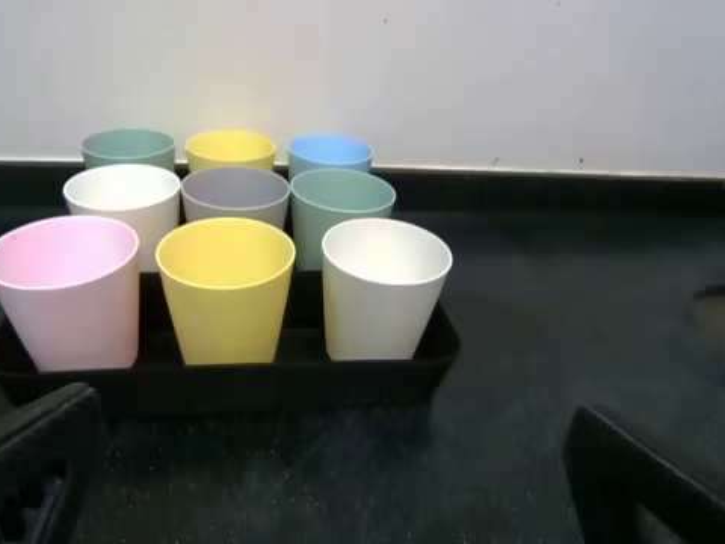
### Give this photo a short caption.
Pastel cups in a black tray

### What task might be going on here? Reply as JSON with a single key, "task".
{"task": "picking up or arranging cups"}

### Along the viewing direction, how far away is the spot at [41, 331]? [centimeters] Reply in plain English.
About 23.2 cm.

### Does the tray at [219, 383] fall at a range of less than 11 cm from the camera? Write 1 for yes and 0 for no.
0

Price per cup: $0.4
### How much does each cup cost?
Each cup costs $0.4.

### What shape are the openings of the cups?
The openings of the cups are round.

